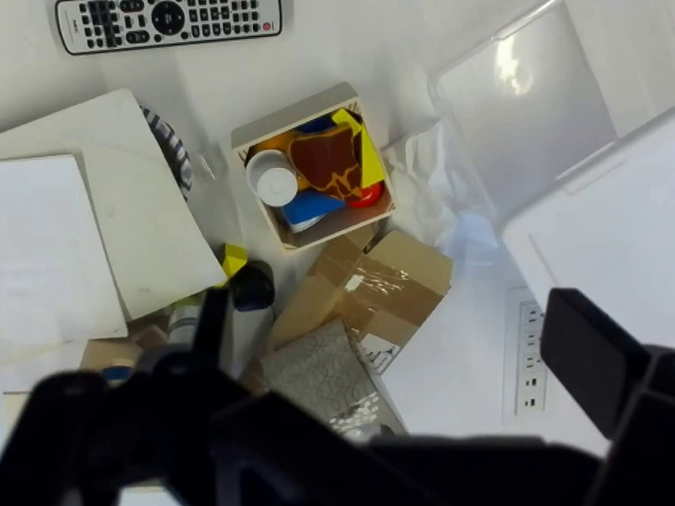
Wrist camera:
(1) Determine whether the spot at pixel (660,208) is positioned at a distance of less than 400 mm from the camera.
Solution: no
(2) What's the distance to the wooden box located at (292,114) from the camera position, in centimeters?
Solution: 57.0 cm
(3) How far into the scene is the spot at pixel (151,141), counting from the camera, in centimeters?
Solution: 53.4 cm
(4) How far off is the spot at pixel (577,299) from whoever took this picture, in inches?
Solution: 6.1 in
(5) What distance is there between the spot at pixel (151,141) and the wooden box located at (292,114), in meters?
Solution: 0.141 m
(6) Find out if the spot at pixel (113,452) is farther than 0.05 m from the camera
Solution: yes
